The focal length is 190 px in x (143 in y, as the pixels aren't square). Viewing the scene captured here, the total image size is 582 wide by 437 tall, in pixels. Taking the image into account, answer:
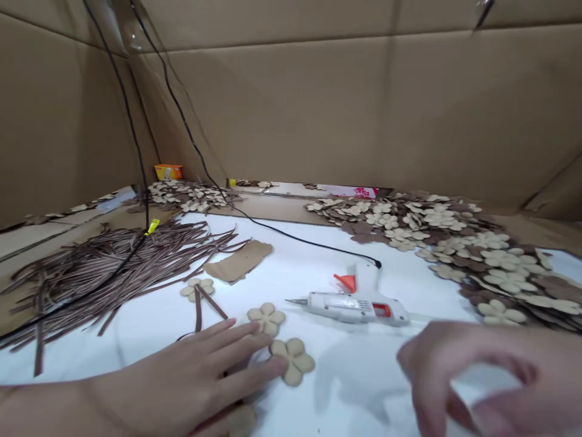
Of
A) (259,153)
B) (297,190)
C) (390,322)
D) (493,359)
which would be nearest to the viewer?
(493,359)

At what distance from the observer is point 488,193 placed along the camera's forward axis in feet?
1.948

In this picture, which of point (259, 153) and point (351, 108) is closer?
point (351, 108)

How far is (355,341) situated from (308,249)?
0.183 m

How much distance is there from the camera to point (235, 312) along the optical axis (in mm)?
234

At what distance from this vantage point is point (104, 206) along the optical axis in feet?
1.452

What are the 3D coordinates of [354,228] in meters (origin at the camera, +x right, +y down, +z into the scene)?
(0.133, 0.029, 0.451)

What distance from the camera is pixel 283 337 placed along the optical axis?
214 mm

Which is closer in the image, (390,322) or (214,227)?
(390,322)

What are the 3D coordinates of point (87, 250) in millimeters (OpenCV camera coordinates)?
(-349, 73, 275)

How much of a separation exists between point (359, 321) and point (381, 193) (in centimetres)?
47.3

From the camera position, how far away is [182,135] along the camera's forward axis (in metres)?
0.497

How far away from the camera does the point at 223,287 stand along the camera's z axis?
26.7cm

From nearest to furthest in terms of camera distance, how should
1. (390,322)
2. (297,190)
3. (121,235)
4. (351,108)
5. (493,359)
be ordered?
1. (493,359)
2. (390,322)
3. (121,235)
4. (351,108)
5. (297,190)

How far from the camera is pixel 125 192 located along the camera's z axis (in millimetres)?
527

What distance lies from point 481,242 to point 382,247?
0.558ft

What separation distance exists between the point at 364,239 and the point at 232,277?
11.34 inches

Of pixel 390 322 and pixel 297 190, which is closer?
pixel 390 322

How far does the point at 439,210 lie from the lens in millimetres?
461

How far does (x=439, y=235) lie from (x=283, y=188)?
17.75 inches

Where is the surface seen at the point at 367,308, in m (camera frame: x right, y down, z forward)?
(0.086, 0.140, 0.244)

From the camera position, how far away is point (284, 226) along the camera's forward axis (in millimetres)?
448

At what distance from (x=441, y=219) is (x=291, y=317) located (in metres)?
0.385
